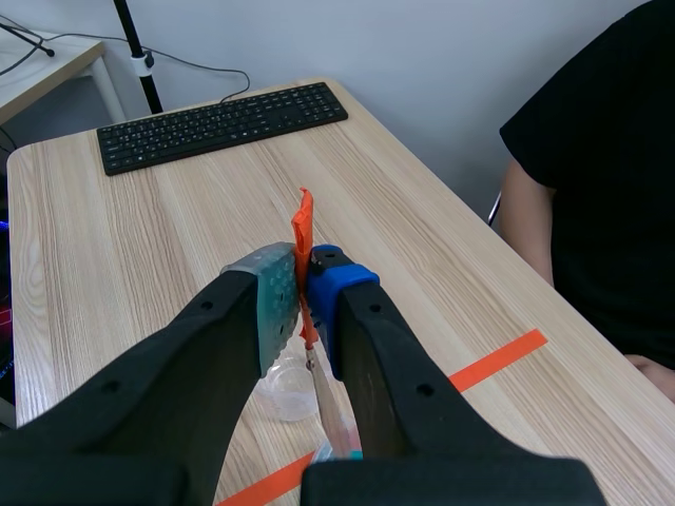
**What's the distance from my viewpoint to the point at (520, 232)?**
0.681 metres

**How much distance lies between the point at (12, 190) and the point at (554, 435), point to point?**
0.803 metres

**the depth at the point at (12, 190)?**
0.624 metres

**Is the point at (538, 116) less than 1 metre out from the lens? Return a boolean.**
true

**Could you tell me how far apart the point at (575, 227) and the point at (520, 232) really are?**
0.081 metres

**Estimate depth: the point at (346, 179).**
0.665 metres

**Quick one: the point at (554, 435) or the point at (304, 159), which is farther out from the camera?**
the point at (304, 159)

